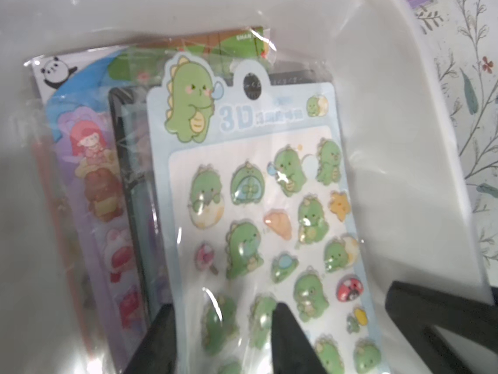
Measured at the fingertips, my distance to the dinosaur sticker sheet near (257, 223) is three centimetres.
